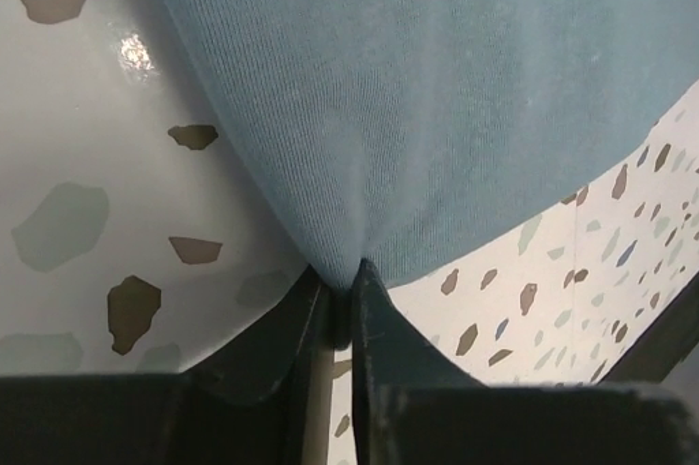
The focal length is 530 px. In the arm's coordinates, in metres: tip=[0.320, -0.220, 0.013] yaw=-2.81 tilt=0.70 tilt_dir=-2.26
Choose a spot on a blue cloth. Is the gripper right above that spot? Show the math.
Blue cloth: at (433, 36)
Going straight down, the gripper lands at: (333, 258)
Offset right in the picture ≈ 0.025 m
Offset up in the picture ≈ 0.061 m
Picture right, in the arm's axes = (cos(yaw), sin(yaw)) = (cos(-2.81), sin(-2.81)) = (-0.946, -0.326)
Picture up, in the arm's axes = (-sin(yaw), cos(yaw)) = (0.326, -0.946)
Move = offset right · picture right + offset up · picture up = 0.025 · (-0.946, -0.326) + 0.061 · (0.326, -0.946) = (-0.004, -0.066) m
Goal = tip + move = (0.320, -0.220) + (-0.004, -0.066) = (0.316, -0.286) m
Length of the move = √((-0.004)² + (-0.066)²) = 0.066 m
Lined up (within 0.02 m)? 0.066 ≥ 0.02, so no
